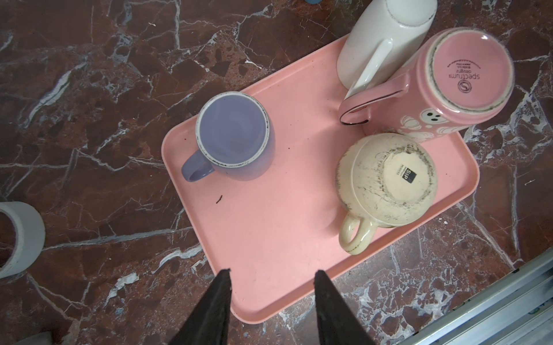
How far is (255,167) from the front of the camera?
0.679ft

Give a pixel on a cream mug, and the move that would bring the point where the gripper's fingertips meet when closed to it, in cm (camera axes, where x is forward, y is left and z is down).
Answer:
[389, 179], offset (9.3, -11.0, -4.4)

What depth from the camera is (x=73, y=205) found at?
0.27 metres

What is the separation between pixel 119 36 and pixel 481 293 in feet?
2.06

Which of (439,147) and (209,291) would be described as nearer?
(209,291)

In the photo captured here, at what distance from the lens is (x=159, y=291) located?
0.858 ft

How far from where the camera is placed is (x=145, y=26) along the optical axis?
0.30m

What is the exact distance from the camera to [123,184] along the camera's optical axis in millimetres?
276

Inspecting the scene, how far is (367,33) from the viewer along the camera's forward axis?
0.694 feet

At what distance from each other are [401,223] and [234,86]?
27.0 cm

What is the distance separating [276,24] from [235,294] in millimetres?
374

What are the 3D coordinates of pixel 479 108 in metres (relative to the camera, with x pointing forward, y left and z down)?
(0.165, -0.173, -0.050)

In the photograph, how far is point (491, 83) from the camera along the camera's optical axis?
0.556 ft

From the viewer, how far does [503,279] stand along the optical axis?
0.872 feet

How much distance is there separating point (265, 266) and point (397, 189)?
0.601 feet

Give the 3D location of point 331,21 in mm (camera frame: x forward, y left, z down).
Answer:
(303, -87, -220)

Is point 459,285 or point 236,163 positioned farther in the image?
point 459,285

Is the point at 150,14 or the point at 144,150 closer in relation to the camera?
the point at 144,150

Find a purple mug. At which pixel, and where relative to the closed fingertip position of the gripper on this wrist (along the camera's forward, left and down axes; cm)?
(233, 134), offset (9.9, 4.1, -8.6)
